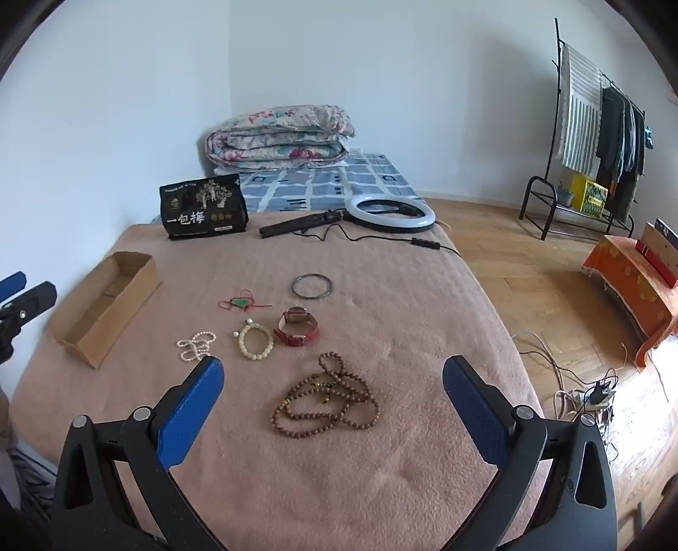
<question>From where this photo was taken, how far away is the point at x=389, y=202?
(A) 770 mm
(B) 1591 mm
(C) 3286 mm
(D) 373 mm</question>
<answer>A</answer>
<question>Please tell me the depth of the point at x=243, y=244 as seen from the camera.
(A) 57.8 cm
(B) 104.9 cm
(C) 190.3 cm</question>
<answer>A</answer>
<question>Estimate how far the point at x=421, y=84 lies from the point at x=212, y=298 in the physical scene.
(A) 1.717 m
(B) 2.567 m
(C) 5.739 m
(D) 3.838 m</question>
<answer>A</answer>
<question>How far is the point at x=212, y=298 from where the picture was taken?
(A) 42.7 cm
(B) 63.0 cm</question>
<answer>A</answer>
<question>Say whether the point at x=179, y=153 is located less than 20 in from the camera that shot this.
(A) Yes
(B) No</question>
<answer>B</answer>
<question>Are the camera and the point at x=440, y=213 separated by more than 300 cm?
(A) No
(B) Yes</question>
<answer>A</answer>
